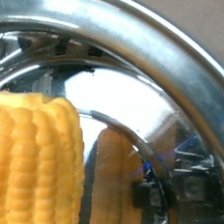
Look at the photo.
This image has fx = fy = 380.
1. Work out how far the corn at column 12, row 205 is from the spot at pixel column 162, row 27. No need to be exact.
The direct distance between the corn at column 12, row 205 and the spot at pixel column 162, row 27 works out to 3 inches.
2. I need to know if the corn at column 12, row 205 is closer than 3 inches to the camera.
No.
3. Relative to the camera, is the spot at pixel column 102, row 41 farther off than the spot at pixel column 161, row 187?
No.
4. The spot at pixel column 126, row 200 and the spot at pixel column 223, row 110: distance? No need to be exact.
distance from the spot at pixel column 126, row 200 to the spot at pixel column 223, row 110 is roughly 5 inches
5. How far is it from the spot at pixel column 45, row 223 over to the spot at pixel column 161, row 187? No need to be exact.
The actual distance between the spot at pixel column 45, row 223 and the spot at pixel column 161, row 187 is close to 5 inches.
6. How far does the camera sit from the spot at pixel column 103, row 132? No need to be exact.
Looking through the camera, the spot at pixel column 103, row 132 is about 9 inches away.
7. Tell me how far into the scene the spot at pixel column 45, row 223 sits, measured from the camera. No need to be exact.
The spot at pixel column 45, row 223 is at a depth of 5 inches.
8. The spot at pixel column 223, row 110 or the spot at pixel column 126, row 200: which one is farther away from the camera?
Of the two, the spot at pixel column 223, row 110 and the spot at pixel column 126, row 200, the farther is the spot at pixel column 126, row 200.
